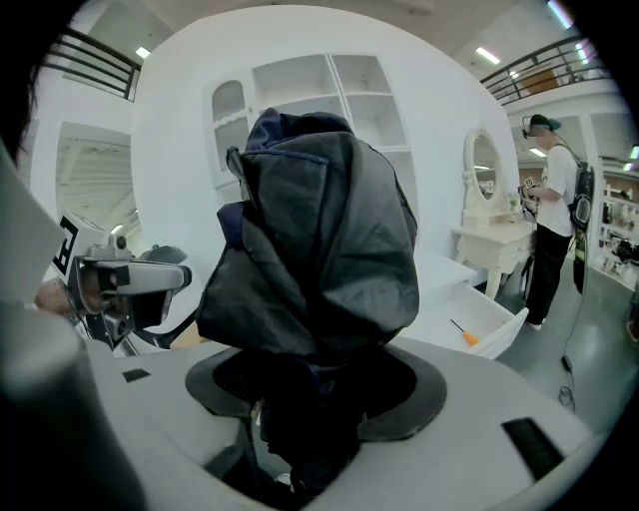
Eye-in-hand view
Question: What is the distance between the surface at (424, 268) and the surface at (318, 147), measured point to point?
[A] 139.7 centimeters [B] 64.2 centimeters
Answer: [B] 64.2 centimeters

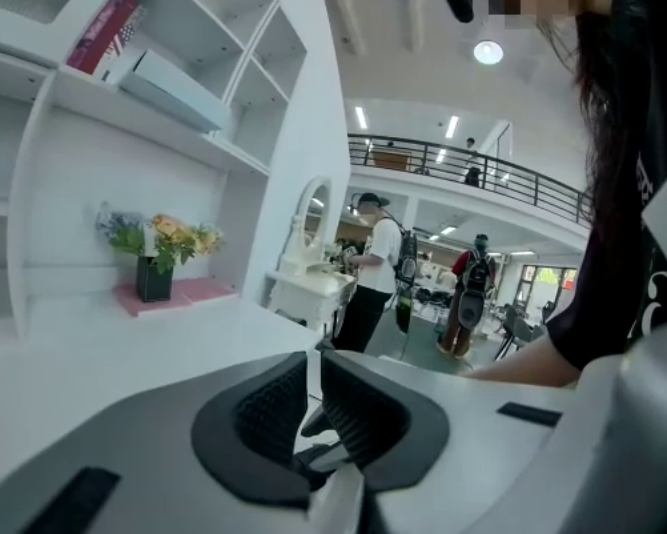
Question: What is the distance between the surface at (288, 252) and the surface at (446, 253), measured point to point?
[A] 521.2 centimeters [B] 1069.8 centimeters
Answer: [A] 521.2 centimeters

